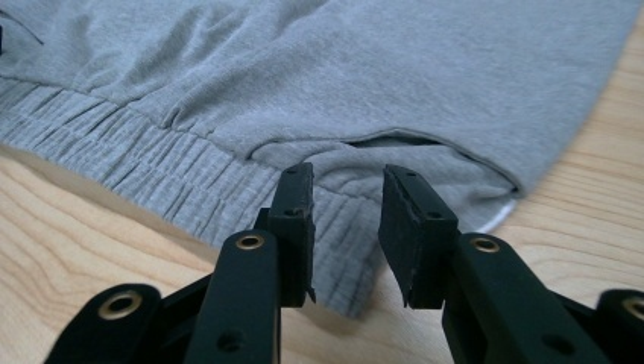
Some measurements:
Question: What's the depth of the surface at (313, 26) in this frame?
Answer: 7.3 inches.

Question: In three-dimensional space, how far apart are the surface at (313, 26) and the surface at (23, 119)?
Answer: 6.6 inches.

Question: How far from the camera would you say the surface at (571, 99) is?
Answer: 6.4 inches.

Question: Report the depth value at the surface at (23, 119).
Answer: 7.1 inches.

Question: Which object, the surface at (362, 31) or the surface at (413, 232), has more distance to the camera?
Answer: The surface at (362, 31).

Question: Could you estimate how far the surface at (415, 234) is from the camera?
Answer: 2.9 inches.

